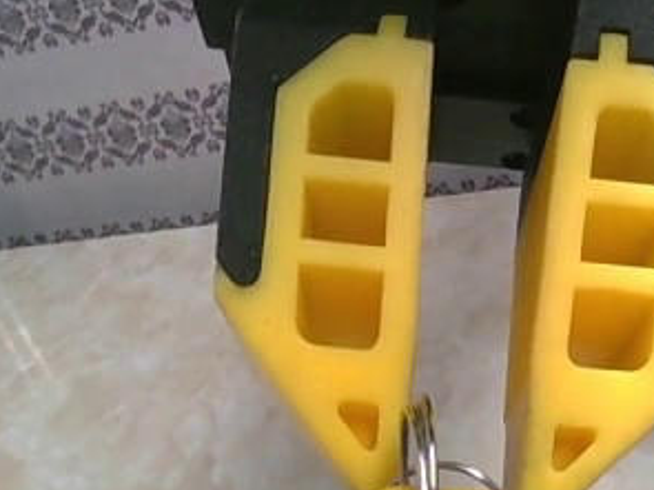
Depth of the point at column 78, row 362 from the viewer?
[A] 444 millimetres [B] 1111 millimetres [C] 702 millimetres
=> C
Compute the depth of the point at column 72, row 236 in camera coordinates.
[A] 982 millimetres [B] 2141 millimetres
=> A
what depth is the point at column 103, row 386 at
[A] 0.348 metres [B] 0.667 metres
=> B
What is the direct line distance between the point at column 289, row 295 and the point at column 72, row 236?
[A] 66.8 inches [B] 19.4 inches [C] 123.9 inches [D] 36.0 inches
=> D
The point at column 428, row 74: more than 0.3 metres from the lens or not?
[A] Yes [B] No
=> B
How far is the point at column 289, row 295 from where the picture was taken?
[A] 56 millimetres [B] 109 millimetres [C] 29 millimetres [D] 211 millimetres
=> B
